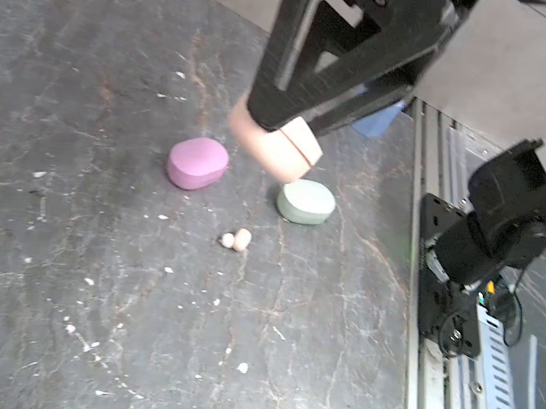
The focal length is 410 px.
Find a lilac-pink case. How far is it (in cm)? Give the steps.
Location: (197, 161)
Edge pixels: (166, 169), (229, 157)
Apparent size = sqrt((229 - 166)^2 + (169 - 157)^2) = 64 px
Real size: about 6.2 cm
Distance = focal length * real size / apparent size = 410 * 6.2 / 64 = 39.7 cm
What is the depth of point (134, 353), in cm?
30.2
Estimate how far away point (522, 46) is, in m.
0.59
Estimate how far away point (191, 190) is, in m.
0.40
